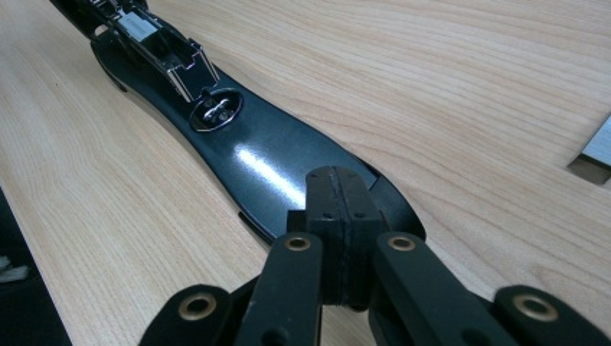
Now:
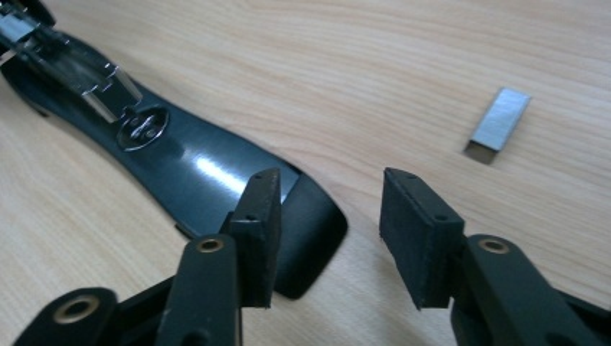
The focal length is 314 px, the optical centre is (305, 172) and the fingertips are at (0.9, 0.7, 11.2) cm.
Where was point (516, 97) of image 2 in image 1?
out of view
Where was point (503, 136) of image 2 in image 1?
out of view
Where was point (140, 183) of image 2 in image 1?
[208, 166]
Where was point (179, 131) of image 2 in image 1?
[251, 117]
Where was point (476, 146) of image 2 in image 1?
[584, 162]
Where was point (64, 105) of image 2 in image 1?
[143, 82]
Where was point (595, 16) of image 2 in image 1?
out of view
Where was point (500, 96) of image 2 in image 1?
out of view
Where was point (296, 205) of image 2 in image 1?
[374, 207]
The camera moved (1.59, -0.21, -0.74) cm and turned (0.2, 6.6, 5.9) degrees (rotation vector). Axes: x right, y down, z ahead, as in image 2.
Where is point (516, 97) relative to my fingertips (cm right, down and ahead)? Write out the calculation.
In image 1: out of view, so can't triangulate
Depth by eye ≈ 13.8 cm
Right of the camera = (x - centre x) · depth / focal length = (516 - 305) · 13.8 / 314 = 9.3 cm
Down from the camera = (y - centre y) · depth / focal length = (97 - 172) · 13.8 / 314 = -3.3 cm
Offset = (right, down, depth) - fingertips = (9.3, -3.3, 13.8) - (0.9, 0.7, 11.2) = (8.4, -4.0, 2.6) cm
Between the fingers? no
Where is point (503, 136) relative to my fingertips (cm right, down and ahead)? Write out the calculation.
In image 1: out of view, so can't triangulate
Depth by eye ≈ 13.0 cm
Right of the camera = (x - centre x) · depth / focal length = (503 - 305) · 13.0 / 314 = 8.2 cm
Down from the camera = (y - centre y) · depth / focal length = (136 - 172) · 13.0 / 314 = -1.5 cm
Offset = (right, down, depth) - fingertips = (8.2, -1.5, 13.0) - (0.9, 0.7, 11.2) = (7.3, -2.2, 1.8) cm
Between the fingers? no
